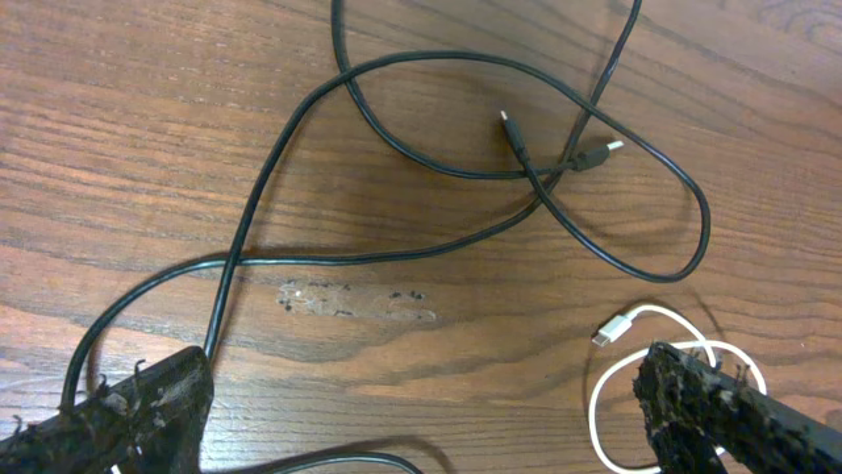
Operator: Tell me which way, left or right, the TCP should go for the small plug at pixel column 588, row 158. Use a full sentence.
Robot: To grasp the small plug at pixel column 588, row 158, the jaws have to slide right.
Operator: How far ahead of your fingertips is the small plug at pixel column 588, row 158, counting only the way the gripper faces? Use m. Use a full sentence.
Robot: To be level with the small plug at pixel column 588, row 158, the gripper must still advance 0.183 m.
